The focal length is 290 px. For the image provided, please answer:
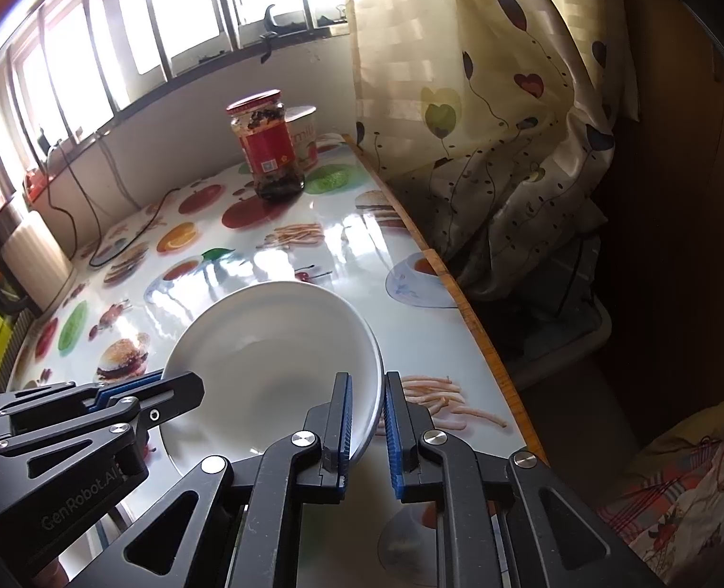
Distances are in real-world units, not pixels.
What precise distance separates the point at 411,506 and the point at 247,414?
0.101 meters

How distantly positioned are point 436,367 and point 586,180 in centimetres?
34.9

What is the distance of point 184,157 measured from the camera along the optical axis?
0.461 m

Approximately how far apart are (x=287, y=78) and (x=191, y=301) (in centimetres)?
43.8

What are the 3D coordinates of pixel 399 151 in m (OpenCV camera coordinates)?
(0.057, -0.223, 0.416)

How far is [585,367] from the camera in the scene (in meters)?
0.699

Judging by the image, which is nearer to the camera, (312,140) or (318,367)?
(318,367)

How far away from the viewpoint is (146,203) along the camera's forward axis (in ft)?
1.608

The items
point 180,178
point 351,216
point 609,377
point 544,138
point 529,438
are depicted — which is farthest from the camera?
point 609,377

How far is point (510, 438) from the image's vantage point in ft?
0.428

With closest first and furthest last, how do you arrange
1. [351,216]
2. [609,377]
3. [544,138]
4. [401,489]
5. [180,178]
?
[401,489] → [351,216] → [544,138] → [180,178] → [609,377]

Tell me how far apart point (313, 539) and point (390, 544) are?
0.040 metres

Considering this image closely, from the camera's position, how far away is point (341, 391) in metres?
0.103

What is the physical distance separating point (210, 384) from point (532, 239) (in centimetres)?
41.5

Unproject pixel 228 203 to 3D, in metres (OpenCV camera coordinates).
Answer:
(-0.190, -0.130, 0.372)

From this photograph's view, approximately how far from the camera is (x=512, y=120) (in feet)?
1.075

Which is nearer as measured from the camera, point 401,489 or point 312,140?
point 401,489

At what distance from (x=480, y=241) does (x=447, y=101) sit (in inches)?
8.23

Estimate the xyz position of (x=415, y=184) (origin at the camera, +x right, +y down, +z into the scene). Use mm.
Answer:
(86, -177, 444)

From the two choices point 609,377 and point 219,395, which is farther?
point 609,377

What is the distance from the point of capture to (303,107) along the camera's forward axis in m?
0.380

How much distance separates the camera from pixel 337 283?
22.6cm

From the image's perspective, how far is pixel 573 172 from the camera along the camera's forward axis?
289 mm
